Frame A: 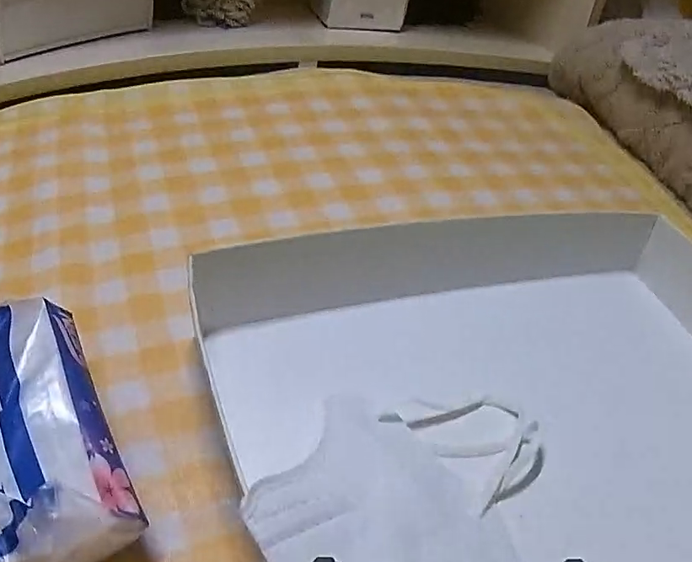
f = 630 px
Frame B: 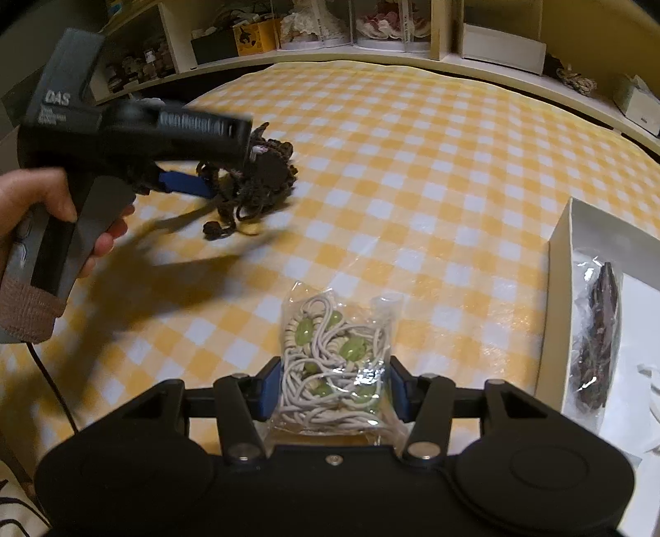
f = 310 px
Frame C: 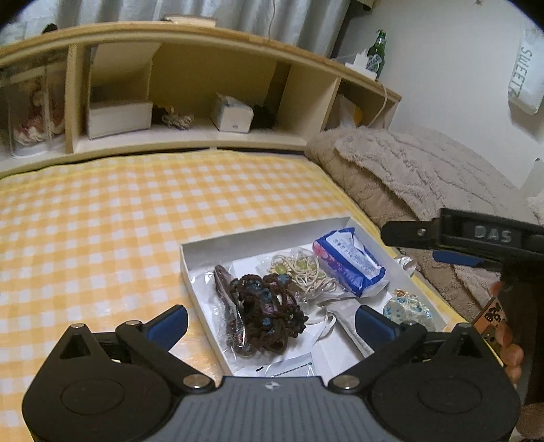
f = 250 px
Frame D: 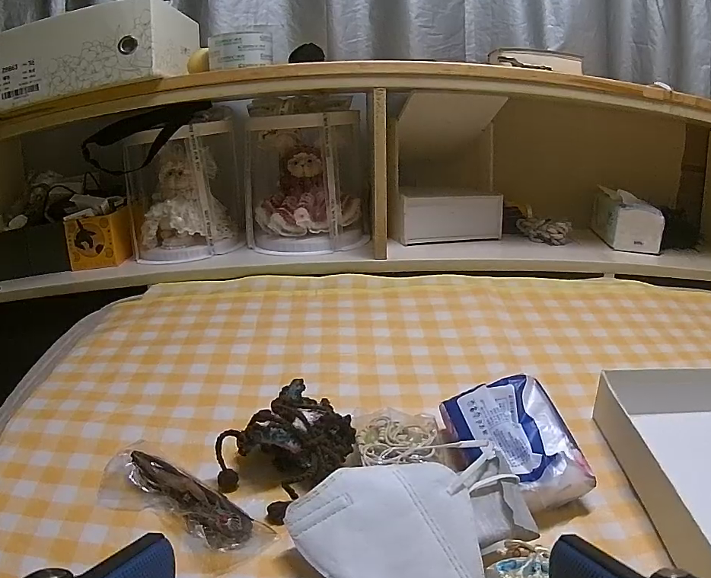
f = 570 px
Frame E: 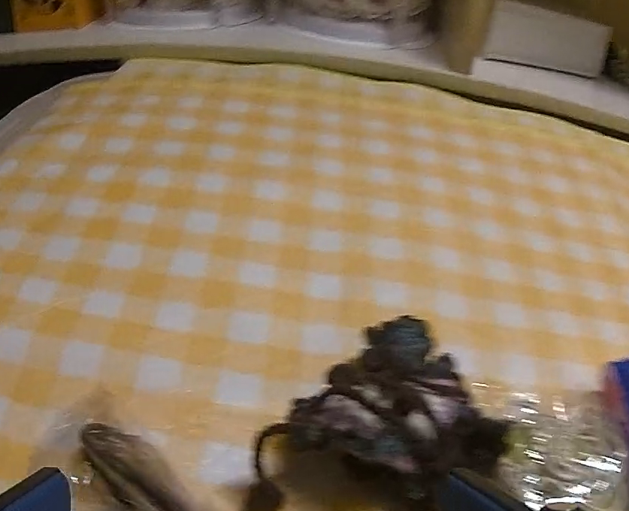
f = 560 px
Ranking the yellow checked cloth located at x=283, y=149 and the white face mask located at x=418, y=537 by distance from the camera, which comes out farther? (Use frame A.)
Looks like the yellow checked cloth.
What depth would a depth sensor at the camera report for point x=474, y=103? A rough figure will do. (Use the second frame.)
Point x=474, y=103 sits about 14 inches away.
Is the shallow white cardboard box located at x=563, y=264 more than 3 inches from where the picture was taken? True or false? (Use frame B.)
True.
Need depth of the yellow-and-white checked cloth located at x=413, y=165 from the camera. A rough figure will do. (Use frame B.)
Somewhere near 11 inches.
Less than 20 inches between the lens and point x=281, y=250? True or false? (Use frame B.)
True.
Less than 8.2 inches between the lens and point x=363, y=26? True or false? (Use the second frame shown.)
False.
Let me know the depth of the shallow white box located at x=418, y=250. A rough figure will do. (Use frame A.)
Maybe 14 inches.
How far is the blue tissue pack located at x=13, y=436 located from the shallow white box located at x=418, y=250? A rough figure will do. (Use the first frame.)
I get 9 inches.
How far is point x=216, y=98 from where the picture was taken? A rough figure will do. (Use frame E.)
Estimated at 18 inches.
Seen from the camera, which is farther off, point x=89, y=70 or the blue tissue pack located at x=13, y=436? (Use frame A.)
Probably point x=89, y=70.
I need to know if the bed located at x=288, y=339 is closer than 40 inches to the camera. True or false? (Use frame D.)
True.
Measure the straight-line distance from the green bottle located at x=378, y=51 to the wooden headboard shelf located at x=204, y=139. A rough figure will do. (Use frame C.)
My estimate is 31 inches.
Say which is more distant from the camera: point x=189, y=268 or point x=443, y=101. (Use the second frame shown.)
Point x=443, y=101 is the more distant one.
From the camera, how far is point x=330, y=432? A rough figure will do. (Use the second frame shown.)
Looks like 5 inches.
